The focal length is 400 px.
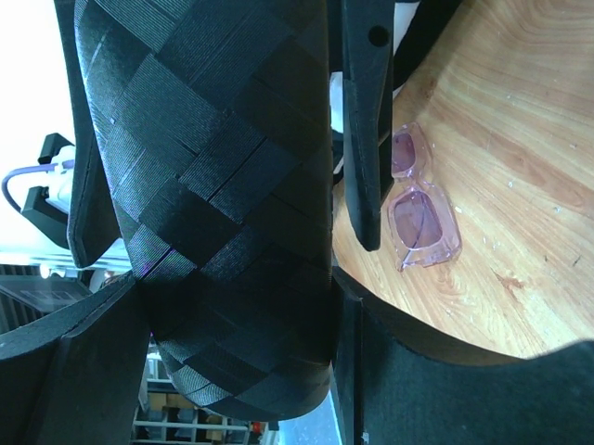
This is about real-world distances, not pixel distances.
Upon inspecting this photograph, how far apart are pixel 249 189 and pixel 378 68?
0.08m

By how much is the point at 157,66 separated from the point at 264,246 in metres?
0.05

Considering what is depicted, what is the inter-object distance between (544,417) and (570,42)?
24.3cm

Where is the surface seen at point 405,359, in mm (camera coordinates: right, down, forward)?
(18, 23, 70)

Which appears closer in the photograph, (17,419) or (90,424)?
(17,419)

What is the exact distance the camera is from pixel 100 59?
0.276 ft

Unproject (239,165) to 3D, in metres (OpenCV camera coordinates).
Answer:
(-0.014, -0.013, 0.093)

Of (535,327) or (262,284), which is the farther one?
(535,327)

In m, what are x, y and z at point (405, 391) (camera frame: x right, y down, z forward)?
(0.018, 0.028, 0.069)

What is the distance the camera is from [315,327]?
0.12 meters

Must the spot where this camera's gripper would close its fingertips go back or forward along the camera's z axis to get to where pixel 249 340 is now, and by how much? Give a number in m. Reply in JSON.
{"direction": "back", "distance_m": 0.033}

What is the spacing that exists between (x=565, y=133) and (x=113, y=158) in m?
0.23

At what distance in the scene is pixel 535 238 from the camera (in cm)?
23.3

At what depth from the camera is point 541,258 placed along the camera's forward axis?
8.99 inches

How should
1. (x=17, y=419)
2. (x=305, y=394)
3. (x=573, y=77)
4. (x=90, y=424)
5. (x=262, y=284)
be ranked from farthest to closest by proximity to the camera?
(x=573, y=77) → (x=305, y=394) → (x=262, y=284) → (x=90, y=424) → (x=17, y=419)

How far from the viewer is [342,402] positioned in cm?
11.6

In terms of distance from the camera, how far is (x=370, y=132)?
135 mm

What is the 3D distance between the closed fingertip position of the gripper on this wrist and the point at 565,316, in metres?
0.17

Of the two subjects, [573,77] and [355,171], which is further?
[573,77]

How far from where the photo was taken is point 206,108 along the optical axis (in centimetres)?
8.7

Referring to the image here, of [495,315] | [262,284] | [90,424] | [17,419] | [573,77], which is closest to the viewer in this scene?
[17,419]

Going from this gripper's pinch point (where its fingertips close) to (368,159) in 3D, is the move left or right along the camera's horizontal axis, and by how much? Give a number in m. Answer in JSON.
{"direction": "right", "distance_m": 0.044}

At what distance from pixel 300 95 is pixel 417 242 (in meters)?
0.25

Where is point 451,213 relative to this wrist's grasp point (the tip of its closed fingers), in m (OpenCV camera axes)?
(0.137, -0.025, 0.167)

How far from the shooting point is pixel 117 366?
9.7cm

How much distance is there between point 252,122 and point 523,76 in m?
0.23

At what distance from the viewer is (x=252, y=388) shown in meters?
0.12
